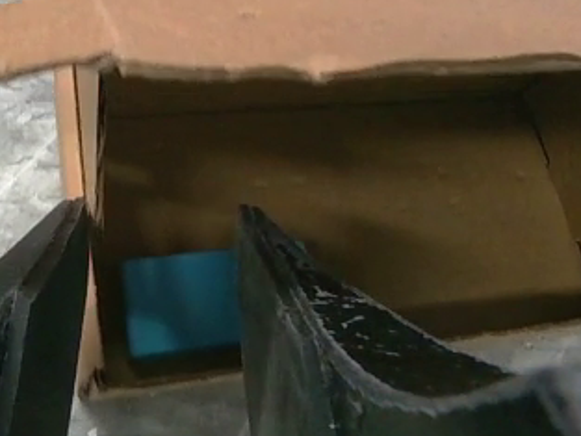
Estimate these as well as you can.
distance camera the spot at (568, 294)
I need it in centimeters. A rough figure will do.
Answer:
27 cm
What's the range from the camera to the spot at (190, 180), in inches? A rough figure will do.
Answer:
9 in
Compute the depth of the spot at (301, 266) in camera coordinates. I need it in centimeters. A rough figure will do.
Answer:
12 cm
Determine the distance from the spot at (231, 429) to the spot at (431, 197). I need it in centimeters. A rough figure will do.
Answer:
10 cm
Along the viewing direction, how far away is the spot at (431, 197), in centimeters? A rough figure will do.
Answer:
26 cm
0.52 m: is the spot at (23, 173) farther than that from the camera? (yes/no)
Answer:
no
